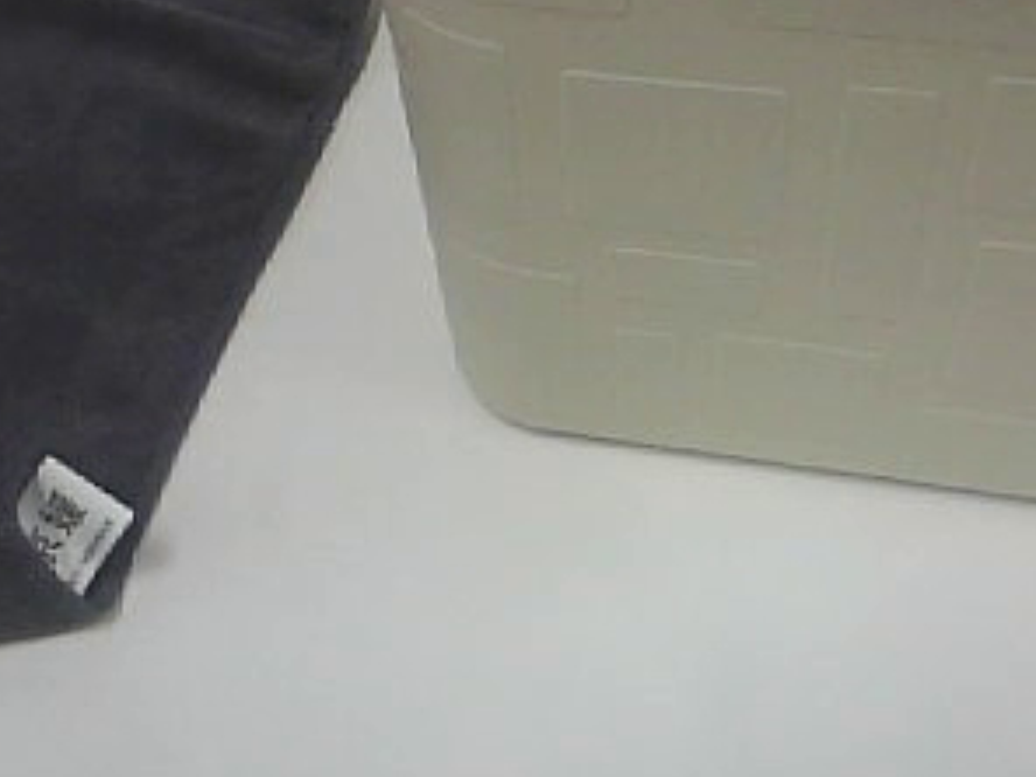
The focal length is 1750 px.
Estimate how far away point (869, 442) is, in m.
0.440
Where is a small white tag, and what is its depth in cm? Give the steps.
Pixel: (71, 523)
Edge pixels: (23, 494), (106, 552)
Apparent size = sqrt((106 - 23)^2 + (552 - 494)^2) = 101 px
Actual size: about 2.5 cm
Distance = focal length * actual size / apparent size = 1750 * 2.5 / 101 = 43.3 cm
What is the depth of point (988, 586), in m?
0.434
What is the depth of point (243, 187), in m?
0.536
